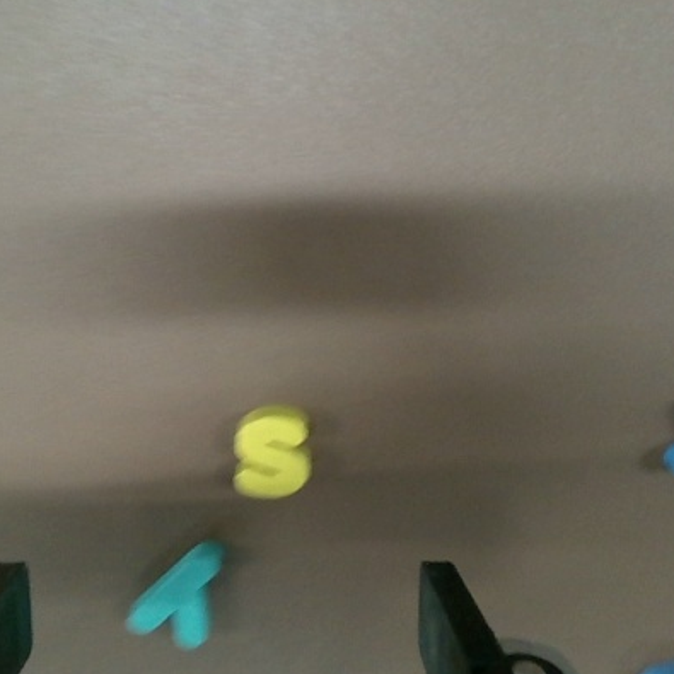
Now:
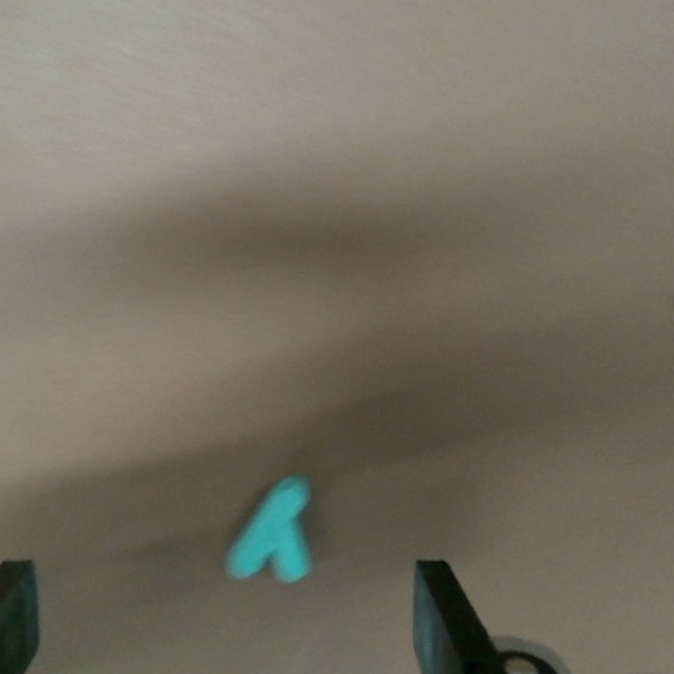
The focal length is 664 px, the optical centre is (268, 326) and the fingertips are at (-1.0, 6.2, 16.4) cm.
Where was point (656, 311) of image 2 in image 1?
[619, 465]
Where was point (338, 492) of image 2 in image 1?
[253, 568]
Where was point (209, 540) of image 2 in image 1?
[114, 587]
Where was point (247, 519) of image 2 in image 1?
[158, 576]
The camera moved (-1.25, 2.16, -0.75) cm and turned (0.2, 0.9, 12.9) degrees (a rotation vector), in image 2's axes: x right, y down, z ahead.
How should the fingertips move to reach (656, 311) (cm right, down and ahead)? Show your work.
Same point in image 1: (619, 465)
Lens distortion: small
With the camera's turn undone = (619, 465) rotated by (-0.2, -0.9, -12.9) degrees = (628, 386)
Shift in y = 386 - 311 = 75 px
Pixels from centre = 386 - 326 = 60 px
Depth = (focal length * move down - pixels from centre * move ahead) / shift = (664 * 2.16 - 60 * (-0.75)) / 75 = (1434.24 - (-45)) / 75 = 1479.24 / 75 = 19.7 cm
Right of the camera = (x - centre x) * depth / focal length = (656 - 268) * 19.7 / 664 = 11.5 cm
Down from the camera = (y - centre y) * depth / focal length = (311 - 326) * 19.7 / 664 = -0.4 cm
From the fingertips = (right, down, depth) - fingertips = (11.5, -0.4, 19.7) - (-1.0, 6.2, 16.4) = (12.5, -6.6, 3.3) cm
Would the fingertips close on that exact spot? no
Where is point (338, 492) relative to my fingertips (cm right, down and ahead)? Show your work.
Same point in image 1: (253, 568)
Lens distortion: small
With the camera's turn undone = (253, 568) rotated by (-0.2, -0.9, -12.9) degrees = (297, 569)
Shift in y = 569 - 492 = 77 px
Pixels from centre = 569 - 326 = 243 px
Depth = (focal length * move down - pixels from centre * move ahead) / shift = (664 * 2.16 - 243 * (-0.75)) / 77 = (1434.24 - (-182.25)) / 77 = 1616.49 / 77 = 21.0 cm
Right of the camera = (x - centre x) * depth / focal length = (338 - 268) * 21.0 / 664 = 2.2 cm
Down from the camera = (y - centre y) * depth / focal length = (492 - 326) * 21.0 / 664 = 5.2 cm
From the fingertips = (right, down, depth) - fingertips = (2.2, 5.2, 21.0) - (-1.0, 6.2, 16.4) = (3.2, -1.0, 4.6) cm
Would the fingertips close on that exact spot? no
